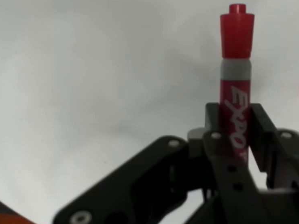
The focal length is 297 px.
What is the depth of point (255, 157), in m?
0.152
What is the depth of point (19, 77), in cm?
26.8
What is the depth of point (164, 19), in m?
0.267
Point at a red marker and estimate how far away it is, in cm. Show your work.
Position in the image: (237, 38)
Opposite edges: (220, 82), (250, 83)
Size in the image = √((250 - 220)² + (83 - 82)²) = 30 px
True size ≈ 1.6 cm
Depth = focal length · true size / size in the image = 297 · 1.6 / 30 = 15.8 cm
